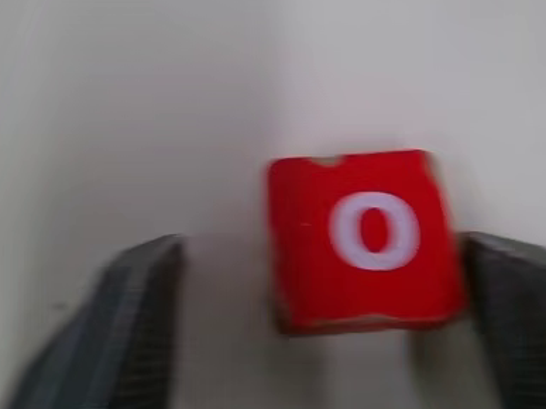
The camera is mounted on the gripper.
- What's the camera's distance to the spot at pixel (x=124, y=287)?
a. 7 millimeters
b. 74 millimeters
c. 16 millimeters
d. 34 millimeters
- b
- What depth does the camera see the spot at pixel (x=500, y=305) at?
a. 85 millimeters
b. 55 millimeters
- a
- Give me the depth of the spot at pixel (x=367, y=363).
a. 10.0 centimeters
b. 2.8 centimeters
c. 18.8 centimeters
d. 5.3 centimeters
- a
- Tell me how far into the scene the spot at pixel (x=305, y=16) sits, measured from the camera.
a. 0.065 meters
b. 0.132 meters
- b
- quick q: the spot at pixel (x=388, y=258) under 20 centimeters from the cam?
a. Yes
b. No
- a
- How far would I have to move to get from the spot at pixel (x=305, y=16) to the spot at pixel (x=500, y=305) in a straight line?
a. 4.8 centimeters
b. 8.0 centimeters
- b
